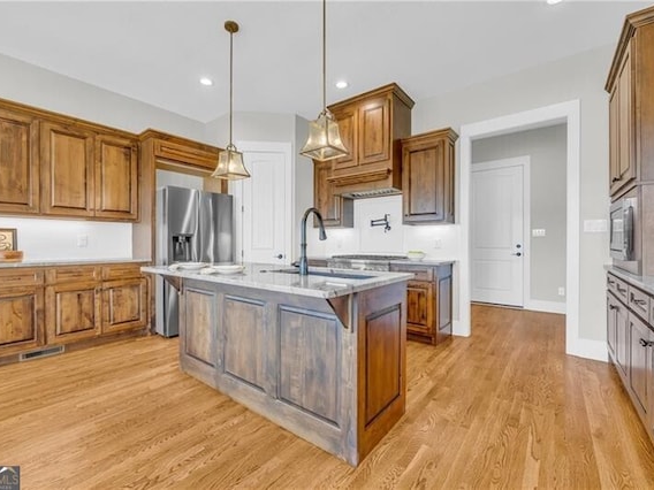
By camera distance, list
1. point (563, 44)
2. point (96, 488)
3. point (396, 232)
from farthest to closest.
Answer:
1. point (396, 232)
2. point (563, 44)
3. point (96, 488)

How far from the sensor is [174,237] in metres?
3.83

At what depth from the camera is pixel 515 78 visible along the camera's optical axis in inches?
142

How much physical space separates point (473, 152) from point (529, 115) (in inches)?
88.0

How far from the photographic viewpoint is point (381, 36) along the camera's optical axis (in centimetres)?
299

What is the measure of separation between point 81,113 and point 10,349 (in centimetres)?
261

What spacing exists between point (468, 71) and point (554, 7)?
3.25ft

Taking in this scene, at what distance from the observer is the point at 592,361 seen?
9.94ft

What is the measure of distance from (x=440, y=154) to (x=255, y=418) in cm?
326

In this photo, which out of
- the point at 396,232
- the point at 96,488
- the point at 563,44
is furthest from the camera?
the point at 396,232

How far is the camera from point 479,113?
3.84 metres

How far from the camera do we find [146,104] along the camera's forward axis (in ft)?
14.0

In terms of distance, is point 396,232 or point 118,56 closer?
point 118,56

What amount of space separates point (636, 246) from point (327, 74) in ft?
10.3

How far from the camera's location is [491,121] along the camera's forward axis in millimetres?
3753

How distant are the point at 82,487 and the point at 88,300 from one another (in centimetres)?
240

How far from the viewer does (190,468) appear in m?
1.57

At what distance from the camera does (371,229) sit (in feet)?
15.5

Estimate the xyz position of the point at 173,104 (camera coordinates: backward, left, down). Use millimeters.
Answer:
(-4339, 2093, -1916)

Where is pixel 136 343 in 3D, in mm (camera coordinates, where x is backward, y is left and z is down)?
(-3529, 2117, 1092)

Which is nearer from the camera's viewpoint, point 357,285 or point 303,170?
point 357,285

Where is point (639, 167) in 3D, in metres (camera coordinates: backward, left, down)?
(-2.16, -2.01, -0.50)

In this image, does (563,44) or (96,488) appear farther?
(563,44)
